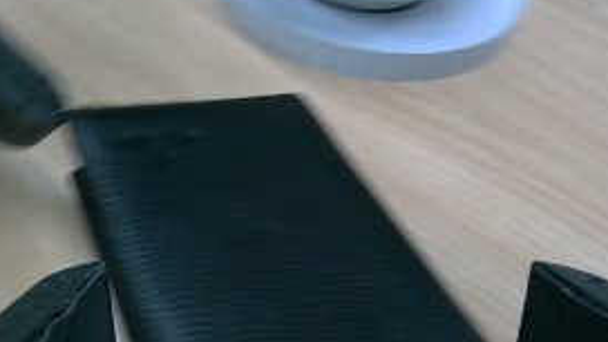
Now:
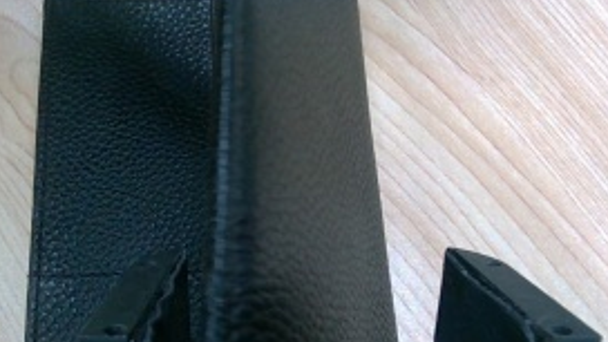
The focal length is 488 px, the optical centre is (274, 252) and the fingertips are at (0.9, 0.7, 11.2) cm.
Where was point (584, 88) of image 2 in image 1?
[606, 137]
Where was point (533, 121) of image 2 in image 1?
[578, 166]
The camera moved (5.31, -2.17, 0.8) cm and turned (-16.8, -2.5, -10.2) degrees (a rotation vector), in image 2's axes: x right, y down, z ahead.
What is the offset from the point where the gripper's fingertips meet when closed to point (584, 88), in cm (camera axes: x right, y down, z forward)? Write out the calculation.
Same point in image 1: (606, 137)
Lens distortion: small
Without the rotation = (606, 137) rotated by (16.8, 2.5, 10.2) degrees = (707, 39)
Shift in x = 707 - 584 = 123 px
Pixels from centre = 707 - 274 = 433 px
Depth = (focal length * move right - pixels from centre * move ahead) / shift = (488 * 5.31 - 433 * 0.8) / 123 = (2591.28 - 346.4) / 123 = 2244.88 / 123 = 18.3 cm
Right of the camera: about 11.8 cm
Down from the camera: about -6.2 cm
Offset = (right, down, depth) - fingertips = (11.8, -6.2, 18.3) - (0.9, 0.7, 11.2) = (10.9, -6.9, 7.1) cm
Would closing now pinch that exact spot? no
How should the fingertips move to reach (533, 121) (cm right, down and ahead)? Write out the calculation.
Same point in image 1: (578, 166)
Lens distortion: small
Without the rotation = (578, 166) rotated by (16.8, 2.5, 10.2) degrees = (662, 68)
Shift in x = 662 - 533 = 129 px
Pixels from centre = 662 - 274 = 388 px
Depth = (focal length * move right - pixels from centre * move ahead) / shift = (488 * 5.31 - 388 * 0.8) / 129 = (2591.28 - 310.4) / 129 = 2280.88 / 129 = 17.7 cm
Right of the camera = (x - centre x) * depth / focal length = (533 - 274) * 17.7 / 488 = 9.4 cm
Down from the camera = (y - centre y) * depth / focal length = (121 - 252) * 17.7 / 488 = -4.8 cm
Offset = (right, down, depth) - fingertips = (9.4, -4.8, 17.7) - (0.9, 0.7, 11.2) = (8.5, -5.5, 6.5) cm
Would closing now pinch that exact spot? no
